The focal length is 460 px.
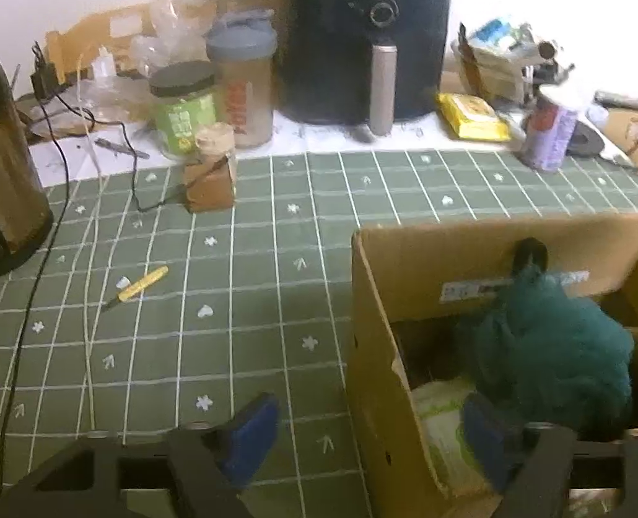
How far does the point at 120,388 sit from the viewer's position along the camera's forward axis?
0.38 metres

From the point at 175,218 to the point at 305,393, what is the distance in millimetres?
285

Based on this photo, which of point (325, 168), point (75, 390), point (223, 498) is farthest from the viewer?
point (325, 168)

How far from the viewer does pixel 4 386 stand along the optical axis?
375mm

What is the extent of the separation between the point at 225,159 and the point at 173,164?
0.481 ft

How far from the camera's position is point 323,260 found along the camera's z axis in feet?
1.61

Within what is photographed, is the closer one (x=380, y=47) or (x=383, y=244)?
(x=383, y=244)

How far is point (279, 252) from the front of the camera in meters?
0.50

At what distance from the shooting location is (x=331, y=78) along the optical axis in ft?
2.10

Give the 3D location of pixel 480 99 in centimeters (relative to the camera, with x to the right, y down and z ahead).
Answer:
(27.3, -28.2, 73.3)

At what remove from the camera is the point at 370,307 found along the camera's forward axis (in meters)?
0.24

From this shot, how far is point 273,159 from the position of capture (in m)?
0.64

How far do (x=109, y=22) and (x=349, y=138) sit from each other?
641 millimetres

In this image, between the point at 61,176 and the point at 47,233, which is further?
the point at 61,176

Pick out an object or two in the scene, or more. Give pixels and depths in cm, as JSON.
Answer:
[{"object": "purple can", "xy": [550, 130], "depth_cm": 58.2}, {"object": "yellow cutter", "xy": [139, 284], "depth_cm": 46.7}, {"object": "green jar", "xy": [183, 108], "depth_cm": 58.5}, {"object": "shaker bottle", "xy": [245, 77], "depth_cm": 55.6}, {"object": "black air fryer", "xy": [368, 21], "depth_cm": 57.2}, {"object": "open cardboard box", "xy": [498, 250], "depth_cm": 29.4}]

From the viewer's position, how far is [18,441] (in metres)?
0.34

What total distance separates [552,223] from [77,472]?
30.2cm

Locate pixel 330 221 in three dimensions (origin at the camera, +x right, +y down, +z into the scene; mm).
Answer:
(13, -44, 538)
